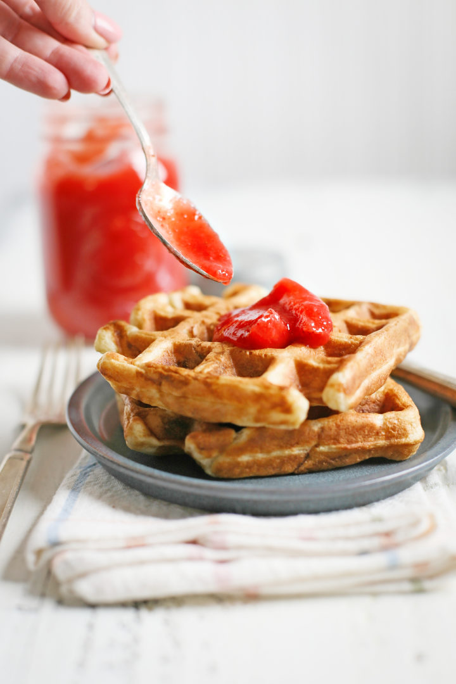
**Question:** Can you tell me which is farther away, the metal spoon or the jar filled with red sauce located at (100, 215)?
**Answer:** jar filled with red sauce

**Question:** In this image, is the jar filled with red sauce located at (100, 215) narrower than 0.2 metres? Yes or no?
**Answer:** Yes.

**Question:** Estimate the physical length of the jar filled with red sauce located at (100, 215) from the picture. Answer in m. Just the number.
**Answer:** 0.130

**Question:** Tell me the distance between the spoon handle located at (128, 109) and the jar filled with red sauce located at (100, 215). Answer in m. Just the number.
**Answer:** 0.131

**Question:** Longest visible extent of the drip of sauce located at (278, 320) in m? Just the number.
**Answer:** 0.046

